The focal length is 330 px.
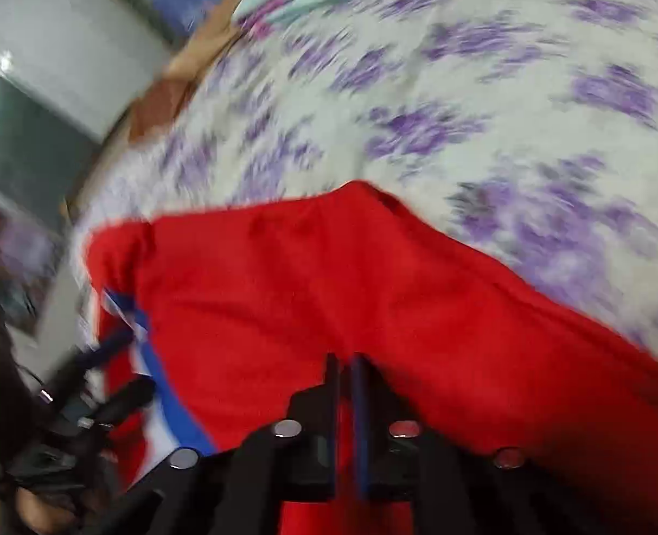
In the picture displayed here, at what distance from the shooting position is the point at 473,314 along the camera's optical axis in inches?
3.72

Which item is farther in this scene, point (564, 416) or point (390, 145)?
point (390, 145)

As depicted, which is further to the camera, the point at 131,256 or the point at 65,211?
the point at 65,211

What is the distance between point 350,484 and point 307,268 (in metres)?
0.086

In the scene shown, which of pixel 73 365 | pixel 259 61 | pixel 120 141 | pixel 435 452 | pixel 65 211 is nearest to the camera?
pixel 435 452

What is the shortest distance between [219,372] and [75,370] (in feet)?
0.524

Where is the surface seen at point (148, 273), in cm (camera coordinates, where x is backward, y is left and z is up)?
(-20.6, 12.4, -0.3)

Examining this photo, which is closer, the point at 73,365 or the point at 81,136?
the point at 73,365

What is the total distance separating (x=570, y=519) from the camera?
37 millimetres

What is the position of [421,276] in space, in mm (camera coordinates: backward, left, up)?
(-106, -30, -3)

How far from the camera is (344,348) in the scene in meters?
0.119

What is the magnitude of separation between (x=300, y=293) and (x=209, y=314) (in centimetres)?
5.5

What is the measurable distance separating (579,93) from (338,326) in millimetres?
161

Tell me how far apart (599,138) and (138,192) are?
56.2 cm

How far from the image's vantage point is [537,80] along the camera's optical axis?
0.131 metres

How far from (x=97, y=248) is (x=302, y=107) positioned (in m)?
0.199

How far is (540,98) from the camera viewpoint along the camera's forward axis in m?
0.126

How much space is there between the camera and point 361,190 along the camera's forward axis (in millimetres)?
137

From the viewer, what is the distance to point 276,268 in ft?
0.484

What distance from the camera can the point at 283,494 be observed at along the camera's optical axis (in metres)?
0.059

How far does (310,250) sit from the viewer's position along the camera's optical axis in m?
0.143

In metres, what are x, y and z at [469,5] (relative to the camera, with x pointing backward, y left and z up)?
(-0.191, -0.110, 0.216)

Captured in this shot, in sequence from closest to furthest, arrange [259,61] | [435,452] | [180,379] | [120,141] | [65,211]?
[435,452], [180,379], [259,61], [65,211], [120,141]
